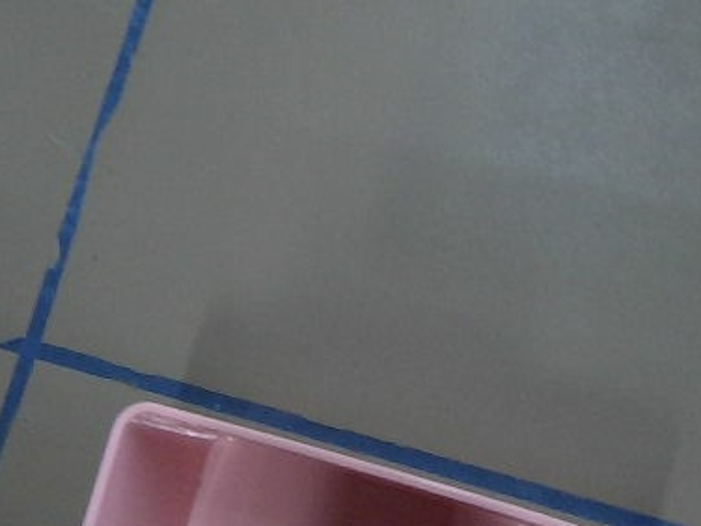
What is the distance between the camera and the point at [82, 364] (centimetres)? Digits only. 48.1
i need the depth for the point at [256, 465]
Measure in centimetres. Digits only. 45.2
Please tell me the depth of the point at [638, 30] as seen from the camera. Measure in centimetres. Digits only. 47.1
